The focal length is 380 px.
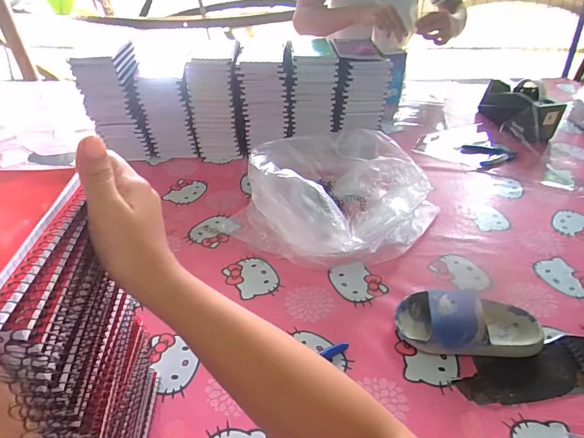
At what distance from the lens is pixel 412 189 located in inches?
23.79

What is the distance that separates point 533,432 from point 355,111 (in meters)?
0.613

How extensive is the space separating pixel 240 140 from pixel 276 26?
1023 mm

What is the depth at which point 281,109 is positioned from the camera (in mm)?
784

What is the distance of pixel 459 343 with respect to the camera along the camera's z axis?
1.531 feet

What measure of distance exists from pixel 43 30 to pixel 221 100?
1475 millimetres

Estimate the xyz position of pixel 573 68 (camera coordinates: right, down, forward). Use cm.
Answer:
(135.6, -72.6, 182.8)

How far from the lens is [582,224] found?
26.61 inches

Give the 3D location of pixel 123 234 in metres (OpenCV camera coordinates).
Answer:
(-0.117, 0.011, 0.263)

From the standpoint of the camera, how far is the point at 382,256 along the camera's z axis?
0.595 m

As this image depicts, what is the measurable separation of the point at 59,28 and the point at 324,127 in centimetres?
158.8

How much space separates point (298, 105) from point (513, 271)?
50.0 centimetres

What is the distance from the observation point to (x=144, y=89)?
752 mm

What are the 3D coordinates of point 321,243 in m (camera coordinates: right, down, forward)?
(0.046, 0.039, 0.590)

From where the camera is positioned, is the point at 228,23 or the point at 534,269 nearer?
the point at 534,269

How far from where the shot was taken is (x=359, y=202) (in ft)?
2.347

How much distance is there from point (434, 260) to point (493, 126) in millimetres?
590

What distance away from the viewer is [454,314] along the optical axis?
1.530ft

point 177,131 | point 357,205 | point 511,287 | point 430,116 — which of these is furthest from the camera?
point 430,116

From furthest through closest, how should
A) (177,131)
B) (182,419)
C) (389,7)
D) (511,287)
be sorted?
(389,7) → (177,131) → (511,287) → (182,419)

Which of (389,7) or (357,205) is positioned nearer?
(357,205)

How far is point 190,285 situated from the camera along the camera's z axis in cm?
27.8

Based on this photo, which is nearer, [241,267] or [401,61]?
[241,267]
